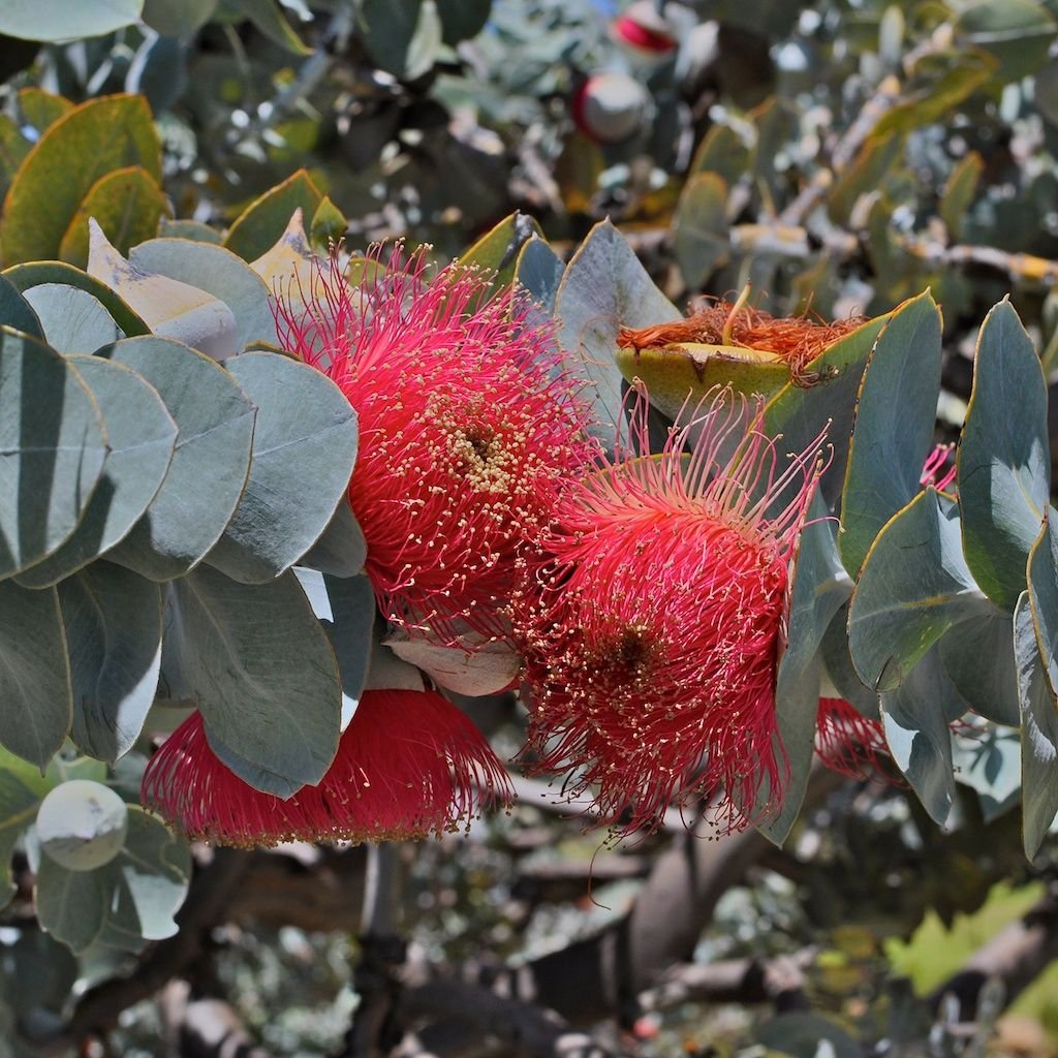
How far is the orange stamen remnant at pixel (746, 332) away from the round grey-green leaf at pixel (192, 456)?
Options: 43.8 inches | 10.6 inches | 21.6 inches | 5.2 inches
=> 5.2 inches
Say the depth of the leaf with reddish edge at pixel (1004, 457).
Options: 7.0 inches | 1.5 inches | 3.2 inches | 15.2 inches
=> 15.2 inches
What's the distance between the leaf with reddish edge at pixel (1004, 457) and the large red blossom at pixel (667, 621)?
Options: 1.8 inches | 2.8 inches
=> 2.8 inches
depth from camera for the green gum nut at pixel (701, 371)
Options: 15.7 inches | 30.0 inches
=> 15.7 inches
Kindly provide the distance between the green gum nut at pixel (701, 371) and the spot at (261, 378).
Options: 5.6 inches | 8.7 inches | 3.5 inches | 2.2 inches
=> 3.5 inches
